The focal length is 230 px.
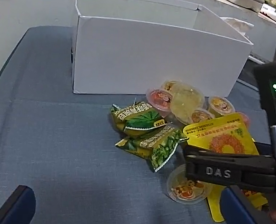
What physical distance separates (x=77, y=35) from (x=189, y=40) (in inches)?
6.07

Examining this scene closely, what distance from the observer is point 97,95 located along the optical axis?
332 mm

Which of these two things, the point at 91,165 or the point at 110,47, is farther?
the point at 110,47

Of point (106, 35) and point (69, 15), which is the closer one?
point (106, 35)

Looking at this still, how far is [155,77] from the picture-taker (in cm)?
34.0

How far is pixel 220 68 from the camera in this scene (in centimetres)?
35.7

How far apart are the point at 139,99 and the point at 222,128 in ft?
0.44

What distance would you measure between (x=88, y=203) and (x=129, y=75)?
191 mm

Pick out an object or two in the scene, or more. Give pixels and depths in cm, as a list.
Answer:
- blue-covered bench (68, 162): 23.4 cm
- white box (154, 59): 31.6 cm

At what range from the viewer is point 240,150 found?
25.5 centimetres

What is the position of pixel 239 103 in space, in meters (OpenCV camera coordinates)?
(0.202, -0.019, 0.414)

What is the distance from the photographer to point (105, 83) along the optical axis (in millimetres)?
326

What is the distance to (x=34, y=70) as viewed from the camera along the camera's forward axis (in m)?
0.35

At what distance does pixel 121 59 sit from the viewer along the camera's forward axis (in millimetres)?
303

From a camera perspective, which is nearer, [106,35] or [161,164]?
[161,164]

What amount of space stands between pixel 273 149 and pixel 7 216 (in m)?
0.17

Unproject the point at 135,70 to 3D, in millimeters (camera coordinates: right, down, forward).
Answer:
(-4, -60, 322)

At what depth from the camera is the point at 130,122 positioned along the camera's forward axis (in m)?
0.26
